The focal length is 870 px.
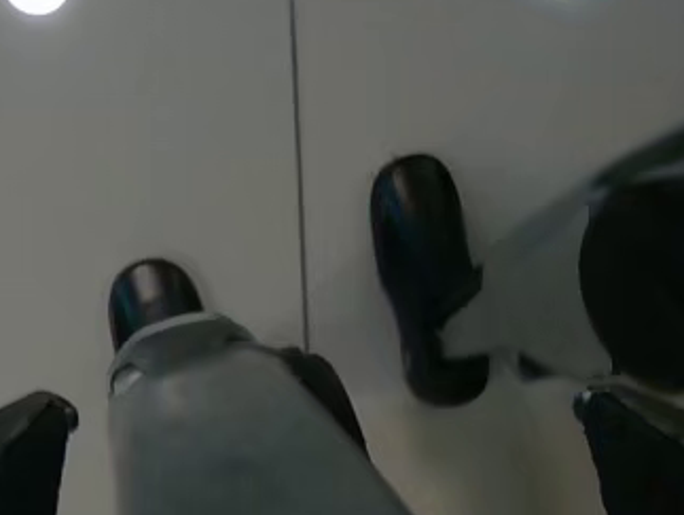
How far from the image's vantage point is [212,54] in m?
0.61

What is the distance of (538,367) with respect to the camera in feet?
1.48

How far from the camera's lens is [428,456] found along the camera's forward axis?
2.164 feet

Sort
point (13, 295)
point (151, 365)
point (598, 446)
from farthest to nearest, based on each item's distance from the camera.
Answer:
point (13, 295), point (151, 365), point (598, 446)

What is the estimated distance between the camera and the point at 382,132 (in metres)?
0.64

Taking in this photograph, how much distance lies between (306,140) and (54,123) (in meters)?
0.18

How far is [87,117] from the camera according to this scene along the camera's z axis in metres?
0.58

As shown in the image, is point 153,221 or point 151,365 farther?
point 153,221

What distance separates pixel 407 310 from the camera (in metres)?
0.59

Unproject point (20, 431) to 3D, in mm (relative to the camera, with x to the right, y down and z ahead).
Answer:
(-36, 20, 93)

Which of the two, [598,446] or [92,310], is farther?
[92,310]

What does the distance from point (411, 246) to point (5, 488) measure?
0.50 meters

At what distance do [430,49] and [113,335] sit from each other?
0.31 m

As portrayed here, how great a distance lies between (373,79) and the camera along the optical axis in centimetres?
64.1

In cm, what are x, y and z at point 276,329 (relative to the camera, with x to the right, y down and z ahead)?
(-4.8, 5.2, 61.9)

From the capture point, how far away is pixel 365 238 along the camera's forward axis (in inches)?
25.25

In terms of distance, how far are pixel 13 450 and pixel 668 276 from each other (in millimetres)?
268

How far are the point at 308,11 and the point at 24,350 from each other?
12.28 inches

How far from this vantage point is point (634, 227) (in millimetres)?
323

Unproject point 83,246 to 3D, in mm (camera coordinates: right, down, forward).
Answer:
(-180, -8, 585)

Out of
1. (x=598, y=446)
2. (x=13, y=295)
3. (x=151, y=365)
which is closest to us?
(x=598, y=446)

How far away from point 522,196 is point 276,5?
0.23 meters
